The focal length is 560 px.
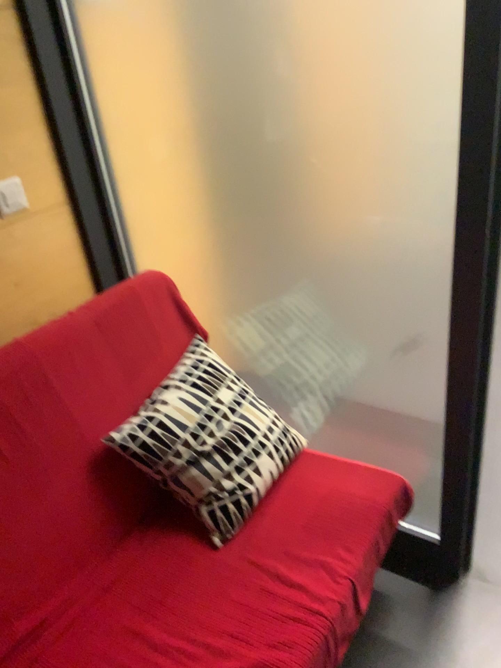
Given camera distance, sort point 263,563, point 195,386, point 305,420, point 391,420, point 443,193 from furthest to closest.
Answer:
point 305,420 → point 391,420 → point 195,386 → point 263,563 → point 443,193

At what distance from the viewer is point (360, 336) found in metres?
1.77

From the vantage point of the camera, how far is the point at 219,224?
5.64ft

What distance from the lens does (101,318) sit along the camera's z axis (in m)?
1.45

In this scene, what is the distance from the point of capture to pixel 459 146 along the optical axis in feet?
3.45

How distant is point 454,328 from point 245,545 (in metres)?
0.69

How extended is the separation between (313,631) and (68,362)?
0.81m

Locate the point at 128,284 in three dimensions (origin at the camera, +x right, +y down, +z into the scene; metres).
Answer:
(-0.33, -0.12, 1.53)

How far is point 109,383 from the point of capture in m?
1.45

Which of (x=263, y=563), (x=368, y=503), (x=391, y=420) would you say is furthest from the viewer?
(x=391, y=420)

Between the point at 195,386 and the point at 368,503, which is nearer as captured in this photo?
the point at 368,503

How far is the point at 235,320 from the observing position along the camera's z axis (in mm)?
1741

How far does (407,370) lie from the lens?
2035 mm

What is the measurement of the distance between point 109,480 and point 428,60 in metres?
1.19

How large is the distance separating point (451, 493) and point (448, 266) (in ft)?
2.09

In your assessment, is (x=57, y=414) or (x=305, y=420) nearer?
(x=57, y=414)

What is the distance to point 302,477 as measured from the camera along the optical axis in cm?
150

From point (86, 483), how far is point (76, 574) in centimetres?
21

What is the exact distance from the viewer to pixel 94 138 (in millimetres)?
1635

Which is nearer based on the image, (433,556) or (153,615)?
(153,615)

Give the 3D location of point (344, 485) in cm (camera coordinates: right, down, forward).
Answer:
(25, 41, 145)

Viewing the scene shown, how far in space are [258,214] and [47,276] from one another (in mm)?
656

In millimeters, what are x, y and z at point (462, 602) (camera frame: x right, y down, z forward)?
(581, 755, 1528)
